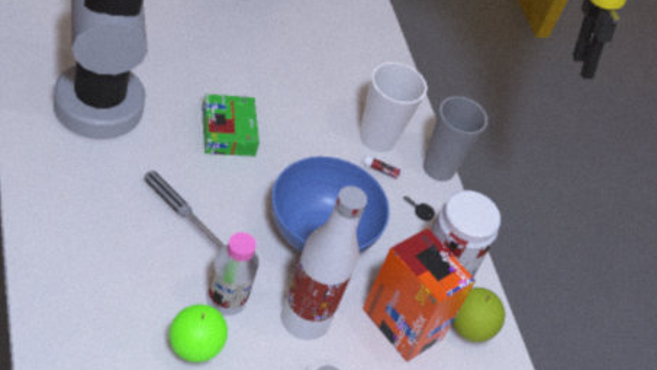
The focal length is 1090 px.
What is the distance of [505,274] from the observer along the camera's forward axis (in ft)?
7.650

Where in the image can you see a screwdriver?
(179, 205)

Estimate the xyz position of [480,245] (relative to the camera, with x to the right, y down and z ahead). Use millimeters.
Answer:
(179, 72, 1282)

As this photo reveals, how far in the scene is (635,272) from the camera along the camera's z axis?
2.420m

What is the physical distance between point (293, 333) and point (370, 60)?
0.494 m

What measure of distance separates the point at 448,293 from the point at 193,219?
0.333m

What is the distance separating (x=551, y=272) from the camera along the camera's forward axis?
7.760 ft

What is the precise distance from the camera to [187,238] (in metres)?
1.346

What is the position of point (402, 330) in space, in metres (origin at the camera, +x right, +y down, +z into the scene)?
(0.086, 0.169, 1.283)

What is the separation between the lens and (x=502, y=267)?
2342 mm

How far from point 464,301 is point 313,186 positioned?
9.79 inches

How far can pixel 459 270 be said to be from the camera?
124.0cm

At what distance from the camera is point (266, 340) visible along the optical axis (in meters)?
1.281

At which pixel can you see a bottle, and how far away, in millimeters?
(232, 274), 1232 millimeters

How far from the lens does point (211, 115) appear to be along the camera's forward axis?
1.440 meters

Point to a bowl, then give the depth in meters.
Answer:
[316,196], 1.415 meters
